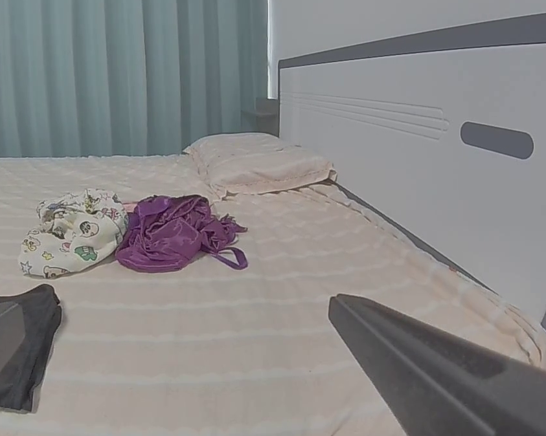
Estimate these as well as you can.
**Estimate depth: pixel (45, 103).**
155.0 cm.

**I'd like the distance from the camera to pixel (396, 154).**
81.2 cm.

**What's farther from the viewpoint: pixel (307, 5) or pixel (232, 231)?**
Pixel (307, 5).

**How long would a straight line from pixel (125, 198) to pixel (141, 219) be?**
31.6 cm.

